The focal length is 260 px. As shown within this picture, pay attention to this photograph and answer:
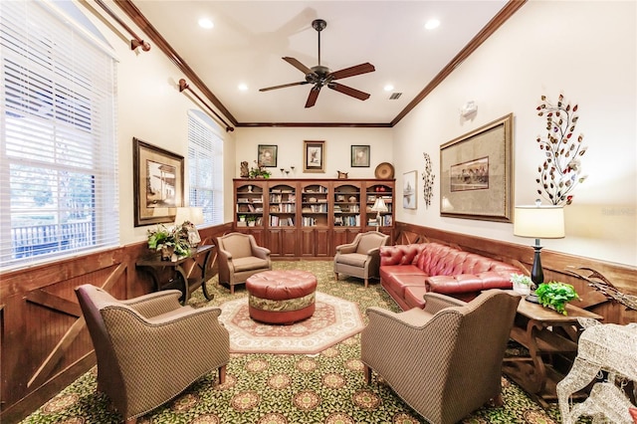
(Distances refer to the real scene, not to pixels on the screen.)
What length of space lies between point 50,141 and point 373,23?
10.3ft

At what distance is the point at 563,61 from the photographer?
2174 mm

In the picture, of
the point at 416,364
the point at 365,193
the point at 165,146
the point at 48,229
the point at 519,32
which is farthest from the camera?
the point at 365,193

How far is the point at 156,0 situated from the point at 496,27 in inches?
138

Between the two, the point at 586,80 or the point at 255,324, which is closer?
the point at 586,80

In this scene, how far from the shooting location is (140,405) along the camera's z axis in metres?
1.54

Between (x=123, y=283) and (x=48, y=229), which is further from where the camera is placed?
(x=123, y=283)

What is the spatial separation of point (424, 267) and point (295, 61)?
10.1 feet

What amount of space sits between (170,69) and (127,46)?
0.81 meters

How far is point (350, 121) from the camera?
6312mm

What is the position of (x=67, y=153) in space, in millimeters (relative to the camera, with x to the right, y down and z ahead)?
(-1995, -462, 2100)

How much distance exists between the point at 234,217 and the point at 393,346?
5.29 m

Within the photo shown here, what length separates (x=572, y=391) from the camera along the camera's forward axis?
1.38 meters

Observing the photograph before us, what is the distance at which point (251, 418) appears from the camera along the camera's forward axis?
168cm

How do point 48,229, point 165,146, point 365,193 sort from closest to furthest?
point 48,229 → point 165,146 → point 365,193

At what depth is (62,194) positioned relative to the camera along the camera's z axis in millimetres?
2053

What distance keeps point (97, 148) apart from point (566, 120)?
404 cm

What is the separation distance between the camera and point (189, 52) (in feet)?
11.2

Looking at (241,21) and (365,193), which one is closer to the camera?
(241,21)

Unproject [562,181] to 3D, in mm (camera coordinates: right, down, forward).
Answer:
(2024, -252, 2191)

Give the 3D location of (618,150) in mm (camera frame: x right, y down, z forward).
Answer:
(2063, -421, 1818)

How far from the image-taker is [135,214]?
9.20ft

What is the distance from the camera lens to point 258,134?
6.51 meters
